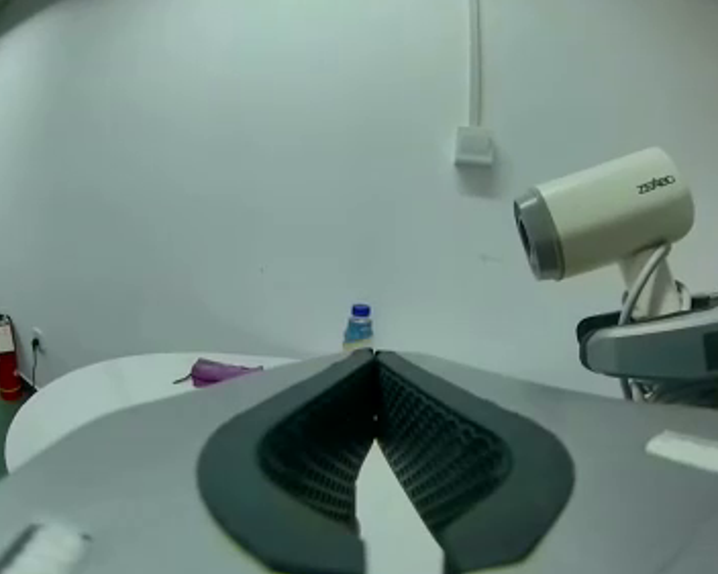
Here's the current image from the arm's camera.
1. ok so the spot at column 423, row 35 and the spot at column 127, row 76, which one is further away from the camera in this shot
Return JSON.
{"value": "spot at column 127, row 76"}
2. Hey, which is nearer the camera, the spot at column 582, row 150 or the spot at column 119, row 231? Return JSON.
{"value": "spot at column 582, row 150"}
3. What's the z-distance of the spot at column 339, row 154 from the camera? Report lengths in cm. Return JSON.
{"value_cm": 73.8}
